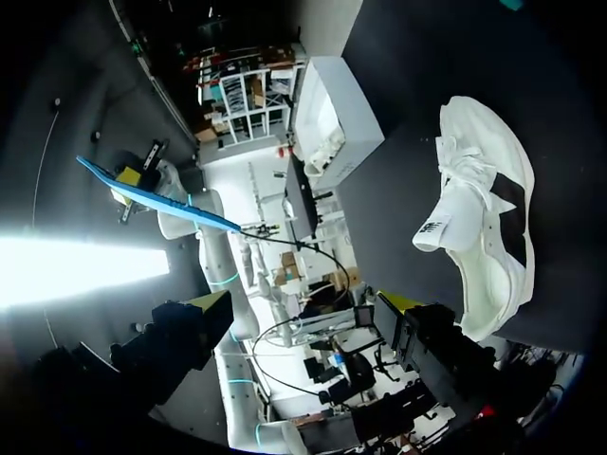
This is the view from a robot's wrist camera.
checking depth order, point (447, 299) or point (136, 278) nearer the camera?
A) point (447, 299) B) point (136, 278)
A) point (447, 299)
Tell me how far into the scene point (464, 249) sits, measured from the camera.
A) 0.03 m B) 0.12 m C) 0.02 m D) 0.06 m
B) 0.12 m
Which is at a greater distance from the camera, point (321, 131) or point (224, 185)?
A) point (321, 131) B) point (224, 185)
B) point (224, 185)
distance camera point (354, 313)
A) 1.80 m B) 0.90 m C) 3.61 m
A) 1.80 m
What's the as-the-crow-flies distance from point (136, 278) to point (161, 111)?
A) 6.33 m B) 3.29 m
B) 3.29 m
